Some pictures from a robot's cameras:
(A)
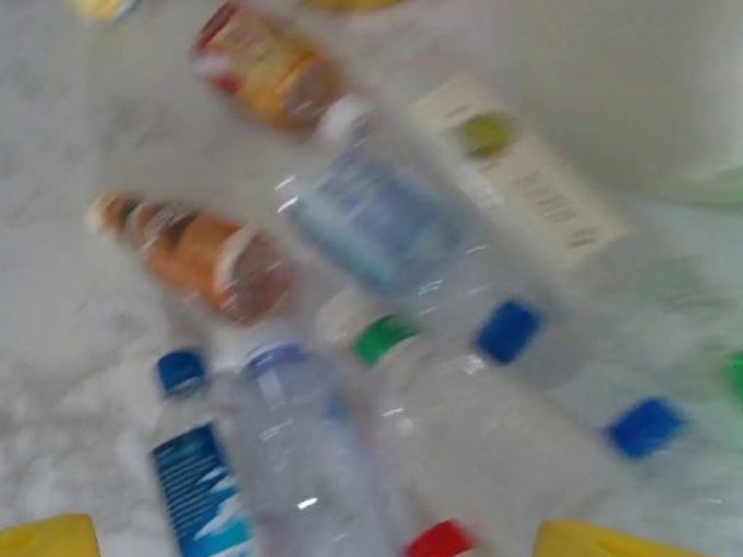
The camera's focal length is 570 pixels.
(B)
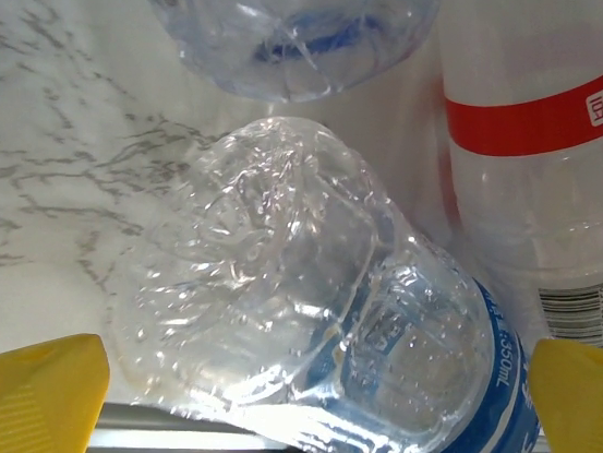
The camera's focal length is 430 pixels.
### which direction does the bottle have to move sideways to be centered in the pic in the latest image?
left

